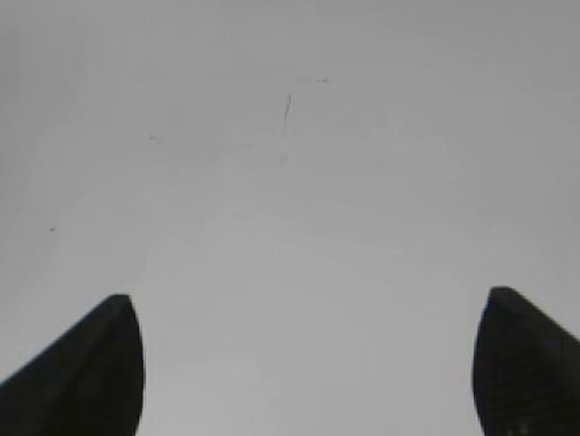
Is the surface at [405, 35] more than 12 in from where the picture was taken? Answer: Yep
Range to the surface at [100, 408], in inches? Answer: 3.9 in
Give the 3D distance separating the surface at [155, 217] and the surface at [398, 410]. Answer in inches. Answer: 7.4 in
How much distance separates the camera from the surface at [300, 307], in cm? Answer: 36.9 cm
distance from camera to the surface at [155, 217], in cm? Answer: 41.3 cm
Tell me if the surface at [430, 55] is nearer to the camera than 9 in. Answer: Nope
